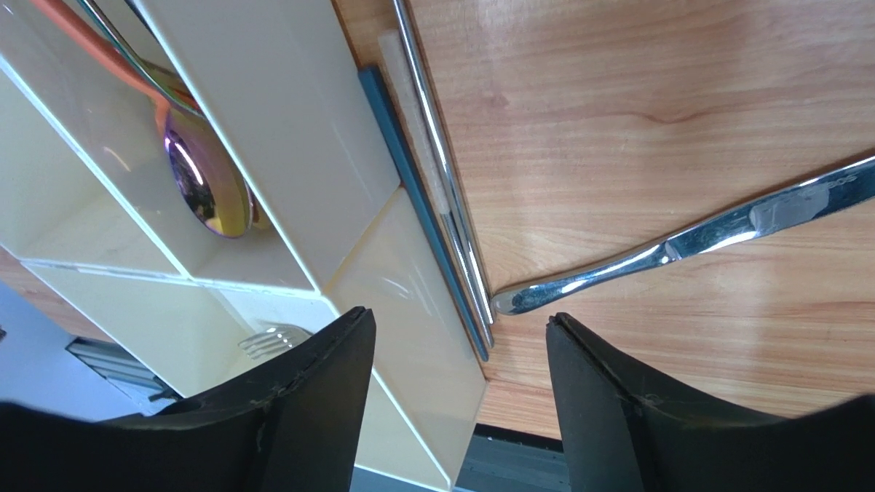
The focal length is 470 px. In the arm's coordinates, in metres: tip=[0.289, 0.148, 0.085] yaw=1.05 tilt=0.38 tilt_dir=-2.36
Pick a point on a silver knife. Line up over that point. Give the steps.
Silver knife: pixel (711, 228)
Where the gripper would land: (520, 187)
Offset right in the picture ≈ 0.076 m
Offset up in the picture ≈ 0.000 m
Picture right, in the arm's axes = (cos(yaw), sin(yaw)) = (cos(1.05), sin(1.05)) = (0.498, 0.867)
Picture up, in the arm's axes = (-sin(yaw), cos(yaw)) = (-0.867, 0.498)
Move = offset right * picture right + offset up * picture up = 0.076 * (0.498, 0.867) + 0.000 * (-0.867, 0.498) = (0.038, 0.066) m
Goal = tip + move = (0.289, 0.148) + (0.038, 0.066) = (0.327, 0.214) m
Length of the move = sqrt(0.038^2 + 0.066^2) = 0.076 m
Lined up before moving (within 0.02 m)? 0.076 >= 0.02, so no
